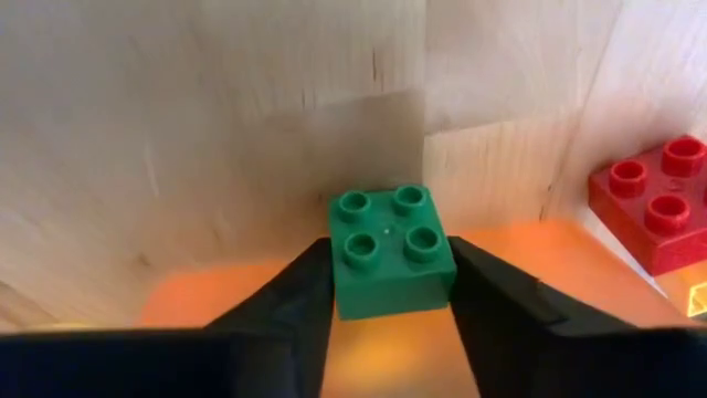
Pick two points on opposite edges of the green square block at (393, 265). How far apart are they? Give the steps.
True span ≈ 3.5 cm
Opposite edges: (386, 191), (398, 312)
Span in pixels = √((398 − 386)² + (312 − 191)²) = 122 px
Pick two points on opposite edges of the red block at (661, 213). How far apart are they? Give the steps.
True span ≈ 3.6 cm
Opposite edges: (639, 154), (682, 266)
Span in pixels = √((682 − 639)² + (266 − 154)²) = 120 px
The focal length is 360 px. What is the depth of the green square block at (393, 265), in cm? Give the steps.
Depth = focal length × true span ÷ span in pixels = 360 × 3.5 ÷ 122 = 10.3 cm
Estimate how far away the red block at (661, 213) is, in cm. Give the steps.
Depth = focal length × true span ÷ span in pixels = 360 × 3.6 ÷ 120 = 10.8 cm
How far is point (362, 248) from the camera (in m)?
0.097
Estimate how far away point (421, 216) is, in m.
0.103
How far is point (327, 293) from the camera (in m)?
0.088
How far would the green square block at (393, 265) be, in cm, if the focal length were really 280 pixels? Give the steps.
Depth = focal length × true span ÷ span in pixels = 280 × 3.5 ÷ 122 = 8.0 cm
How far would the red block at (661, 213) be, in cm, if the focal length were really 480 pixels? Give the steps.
Depth = focal length × true span ÷ span in pixels = 480 × 3.6 ÷ 120 = 14.4 cm
